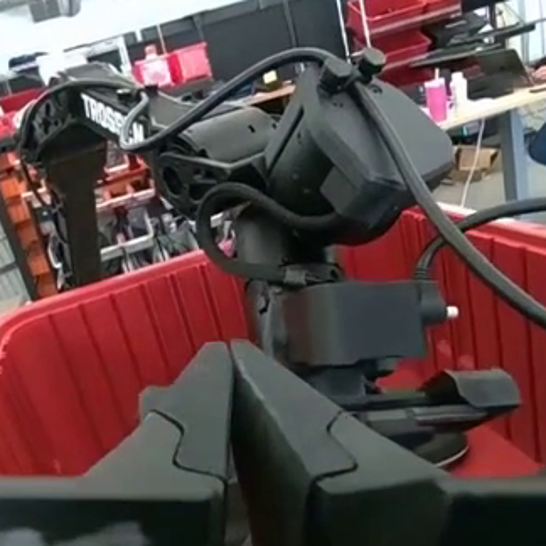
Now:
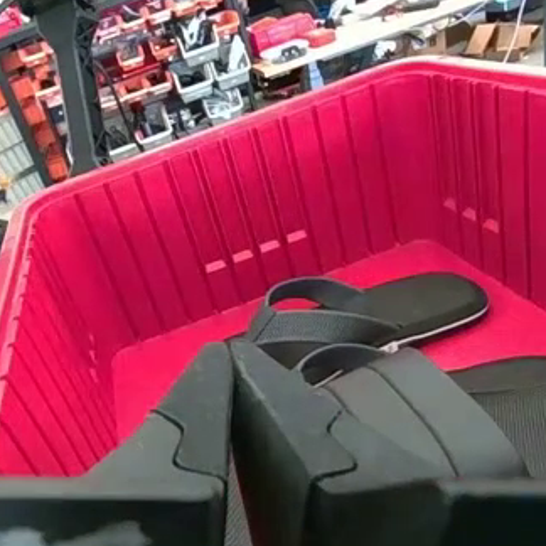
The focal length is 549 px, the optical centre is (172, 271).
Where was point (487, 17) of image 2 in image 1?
[452, 142]
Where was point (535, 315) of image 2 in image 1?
[515, 458]
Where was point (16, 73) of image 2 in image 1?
[3, 173]
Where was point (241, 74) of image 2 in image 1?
hidden
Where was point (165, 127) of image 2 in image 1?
[147, 230]
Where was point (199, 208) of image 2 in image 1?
[175, 331]
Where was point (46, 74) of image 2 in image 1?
[33, 177]
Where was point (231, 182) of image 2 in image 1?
[208, 307]
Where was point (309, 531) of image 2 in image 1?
on the gripper
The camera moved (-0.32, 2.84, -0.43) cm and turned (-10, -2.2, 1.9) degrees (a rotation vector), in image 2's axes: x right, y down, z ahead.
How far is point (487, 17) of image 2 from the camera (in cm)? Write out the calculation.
In image 1: (452, 142)
Lens distortion: small
Corrected for the turn = (452, 142) rotated by (10, 2.2, -1.9) degrees = (491, 21)
Shift in x = 491 - 487 = 4 px, too small to triangulate
Depth ≈ 344.4 cm
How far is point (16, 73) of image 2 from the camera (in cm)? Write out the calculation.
In image 1: (3, 173)
Lens distortion: small
Corrected for the turn = (3, 173) rotated by (10, 2.2, -1.9) degrees = (14, 77)
Shift in y = 77 - 73 = 4 px, too small to triangulate
Depth ≈ 241.0 cm
